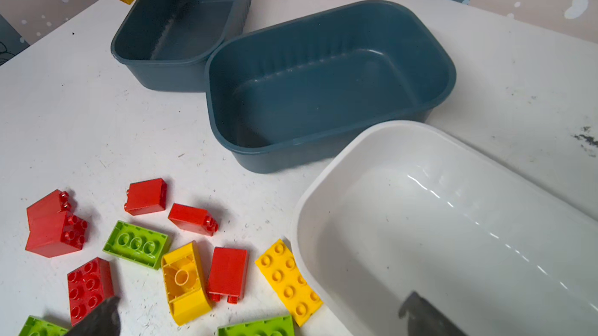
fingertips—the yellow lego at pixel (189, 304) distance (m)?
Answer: 0.186 m.
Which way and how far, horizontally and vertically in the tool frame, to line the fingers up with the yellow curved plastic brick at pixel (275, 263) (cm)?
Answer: Right by 1.2 cm; down by 12.2 cm.
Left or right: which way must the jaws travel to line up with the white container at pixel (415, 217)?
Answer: Right.
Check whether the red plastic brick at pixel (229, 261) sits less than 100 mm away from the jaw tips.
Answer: No.
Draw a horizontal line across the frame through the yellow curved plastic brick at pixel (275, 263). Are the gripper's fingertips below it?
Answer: Yes.
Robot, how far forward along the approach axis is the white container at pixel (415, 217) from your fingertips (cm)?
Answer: 15.2 cm.
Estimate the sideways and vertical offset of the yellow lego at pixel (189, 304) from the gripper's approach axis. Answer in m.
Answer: Left by 0.063 m; down by 0.140 m.
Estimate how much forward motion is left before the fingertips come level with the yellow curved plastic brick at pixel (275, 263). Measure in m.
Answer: 0.131 m.
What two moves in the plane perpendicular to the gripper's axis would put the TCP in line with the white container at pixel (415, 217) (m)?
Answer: Right by 0.145 m; down by 0.091 m.
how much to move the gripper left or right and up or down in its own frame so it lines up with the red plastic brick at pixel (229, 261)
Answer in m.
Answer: Left by 0.030 m; down by 0.122 m.
